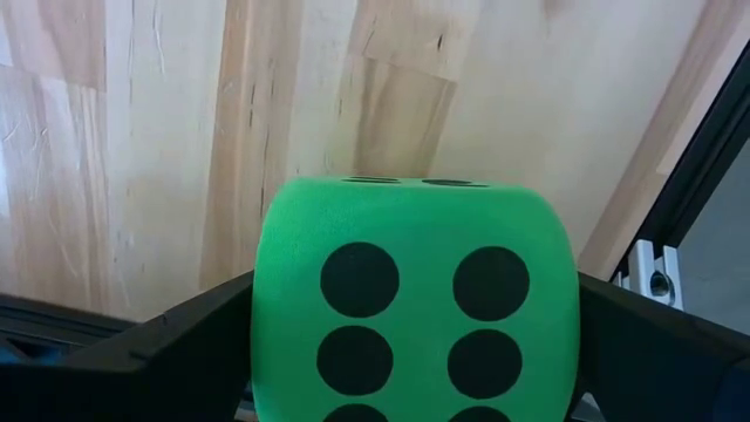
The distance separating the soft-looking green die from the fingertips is 0.028 metres.
